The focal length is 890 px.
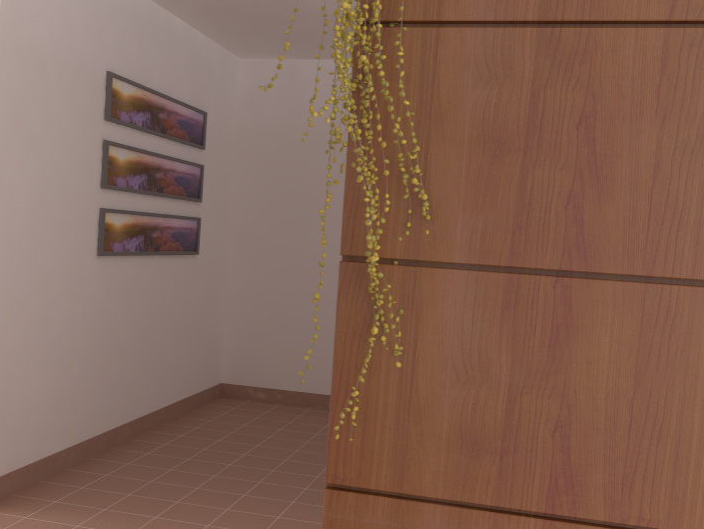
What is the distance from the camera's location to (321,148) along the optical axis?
6376 millimetres

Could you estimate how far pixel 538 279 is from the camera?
1.47 metres

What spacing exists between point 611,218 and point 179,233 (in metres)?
4.38

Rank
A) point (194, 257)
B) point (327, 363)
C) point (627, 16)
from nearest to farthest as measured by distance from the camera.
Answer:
point (627, 16) → point (194, 257) → point (327, 363)

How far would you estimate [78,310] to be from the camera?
4358mm

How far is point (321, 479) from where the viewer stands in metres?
4.50

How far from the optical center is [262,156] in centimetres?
647

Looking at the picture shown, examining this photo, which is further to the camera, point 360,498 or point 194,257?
point 194,257

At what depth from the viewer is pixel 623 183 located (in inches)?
56.8

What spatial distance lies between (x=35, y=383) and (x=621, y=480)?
319 centimetres

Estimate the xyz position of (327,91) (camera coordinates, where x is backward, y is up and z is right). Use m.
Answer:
(-6.36, 1.24, -0.18)

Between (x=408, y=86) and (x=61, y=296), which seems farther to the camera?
(x=61, y=296)

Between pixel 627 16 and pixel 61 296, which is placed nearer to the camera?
pixel 627 16

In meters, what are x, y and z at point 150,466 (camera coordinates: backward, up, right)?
(-4.48, -1.04, -1.04)

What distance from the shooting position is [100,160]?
4482 millimetres

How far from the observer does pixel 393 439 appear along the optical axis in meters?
1.52

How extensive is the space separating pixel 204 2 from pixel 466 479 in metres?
4.03

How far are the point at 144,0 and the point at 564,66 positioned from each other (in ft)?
12.8

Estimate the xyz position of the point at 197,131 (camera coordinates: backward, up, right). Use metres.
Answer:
(-5.73, 0.87, -1.01)

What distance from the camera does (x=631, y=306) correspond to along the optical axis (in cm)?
144

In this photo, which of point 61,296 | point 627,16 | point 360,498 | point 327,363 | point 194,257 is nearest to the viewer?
point 627,16

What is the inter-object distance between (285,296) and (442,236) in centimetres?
500

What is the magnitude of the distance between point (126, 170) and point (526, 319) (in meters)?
3.67
